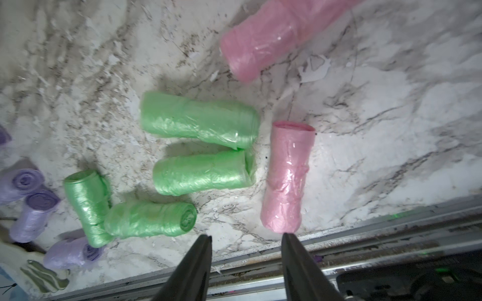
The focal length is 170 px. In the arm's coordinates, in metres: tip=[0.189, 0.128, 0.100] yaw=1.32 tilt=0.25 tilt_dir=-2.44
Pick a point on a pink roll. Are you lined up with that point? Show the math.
Pink roll: at (287, 177)
Where the gripper would land: (261, 170)
Gap right in the picture: about 0.025 m
Gap up in the picture: about 0.012 m, ignoring height (the point only appears below the landing spot because of the viewpoint)
Picture right, in the arm's axes = (cos(yaw), sin(yaw)) = (cos(1.32), sin(1.32)) = (0.248, 0.969)
Picture up, in the arm's axes = (-sin(yaw), cos(yaw)) = (-0.969, 0.248)
Move = gap right * picture right + gap up * picture up = 0.025 * (0.248, 0.969) + 0.012 * (-0.969, 0.248) = (-0.005, 0.027) m
New position = tip + move = (0.189, 0.128) + (-0.005, 0.027) = (0.184, 0.155) m
Length of the move = sqrt((-0.005)^2 + 0.027^2) = 0.027 m
Lined up (within 0.02 m)? 0.027 >= 0.02, so no
